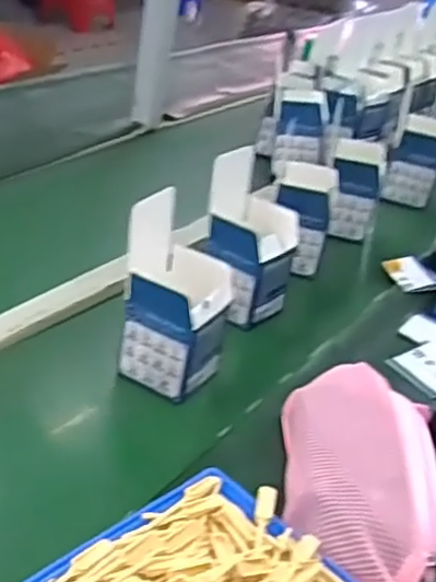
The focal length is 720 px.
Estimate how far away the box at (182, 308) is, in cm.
73.1
